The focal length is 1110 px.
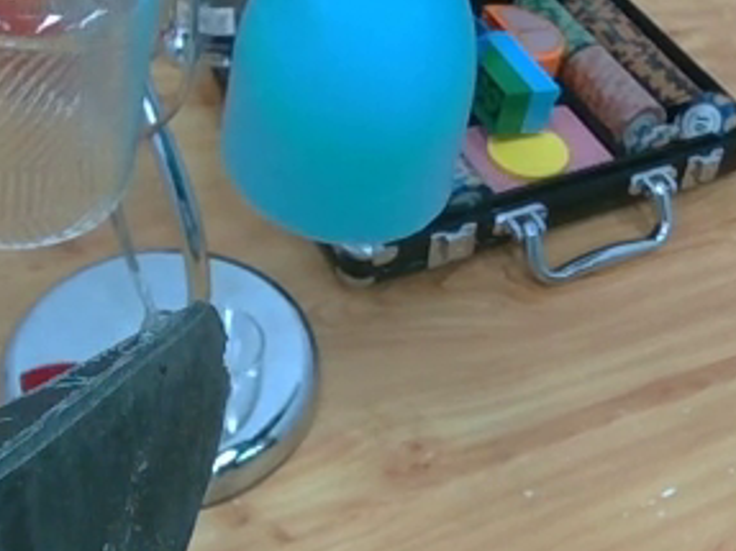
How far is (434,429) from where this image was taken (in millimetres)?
553

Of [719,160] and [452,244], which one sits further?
[719,160]

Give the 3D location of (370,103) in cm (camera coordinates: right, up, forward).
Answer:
(0.2, 5.1, 33.1)

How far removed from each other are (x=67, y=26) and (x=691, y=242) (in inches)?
18.76

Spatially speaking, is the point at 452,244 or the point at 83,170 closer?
the point at 83,170

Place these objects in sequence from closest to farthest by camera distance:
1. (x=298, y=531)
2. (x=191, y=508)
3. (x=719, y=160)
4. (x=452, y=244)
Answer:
(x=191, y=508) → (x=298, y=531) → (x=452, y=244) → (x=719, y=160)

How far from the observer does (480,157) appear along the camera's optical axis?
2.169 ft

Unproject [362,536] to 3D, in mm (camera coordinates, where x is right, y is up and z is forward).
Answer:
(0, -116, 511)

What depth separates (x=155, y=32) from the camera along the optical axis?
0.964 ft

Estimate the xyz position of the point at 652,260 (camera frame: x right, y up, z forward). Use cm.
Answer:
(17.1, 0.9, 64.8)

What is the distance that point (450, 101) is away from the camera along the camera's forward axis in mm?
346

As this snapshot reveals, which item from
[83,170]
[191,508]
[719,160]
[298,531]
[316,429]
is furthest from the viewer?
[719,160]

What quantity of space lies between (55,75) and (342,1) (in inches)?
3.38

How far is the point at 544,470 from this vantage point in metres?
0.542

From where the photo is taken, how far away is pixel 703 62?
2.608 feet

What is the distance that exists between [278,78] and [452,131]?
0.059 metres

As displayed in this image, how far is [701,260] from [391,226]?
0.342m

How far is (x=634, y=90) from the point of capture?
685 millimetres

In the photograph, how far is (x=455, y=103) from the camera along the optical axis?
1.142ft

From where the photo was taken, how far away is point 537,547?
51.3 centimetres

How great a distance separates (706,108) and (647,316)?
0.167 metres

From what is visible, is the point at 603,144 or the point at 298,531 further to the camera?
the point at 603,144

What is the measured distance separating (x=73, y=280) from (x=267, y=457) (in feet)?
0.456
